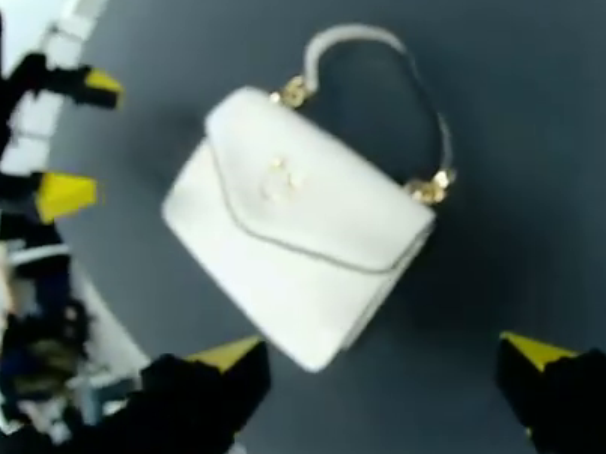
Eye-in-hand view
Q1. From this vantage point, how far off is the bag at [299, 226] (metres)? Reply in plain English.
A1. Estimated at 0.213 m.

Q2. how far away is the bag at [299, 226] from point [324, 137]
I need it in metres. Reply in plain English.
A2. ~0.065 m

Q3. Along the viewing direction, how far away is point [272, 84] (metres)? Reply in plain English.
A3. Estimated at 0.302 m.

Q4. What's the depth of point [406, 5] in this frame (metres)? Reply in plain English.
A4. Depth: 0.238 m.

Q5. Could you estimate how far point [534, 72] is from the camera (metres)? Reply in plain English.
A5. 0.186 m, roughly.

